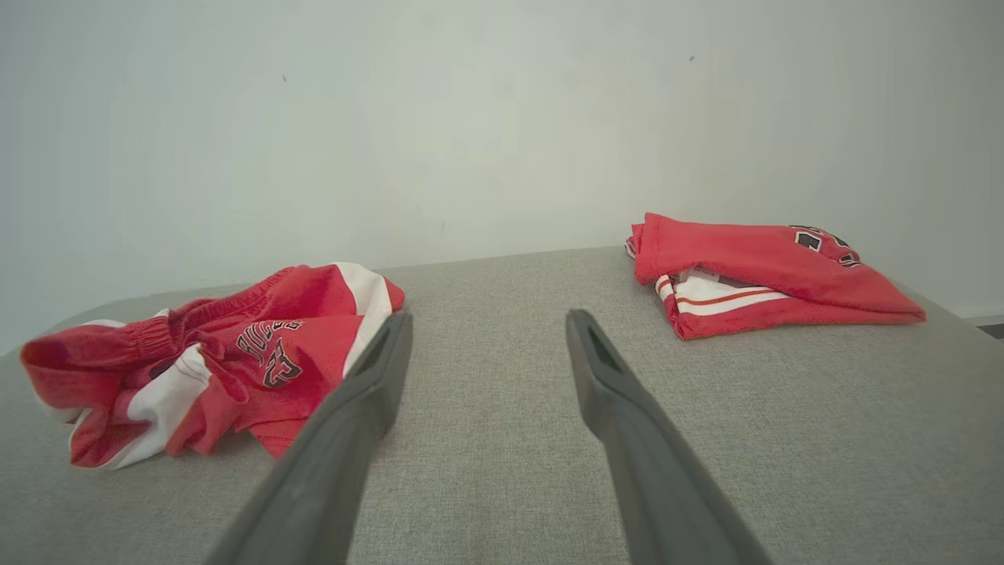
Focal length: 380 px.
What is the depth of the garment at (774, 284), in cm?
29.3
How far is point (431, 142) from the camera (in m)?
0.571
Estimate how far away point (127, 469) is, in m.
0.246
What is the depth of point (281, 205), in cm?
62.7
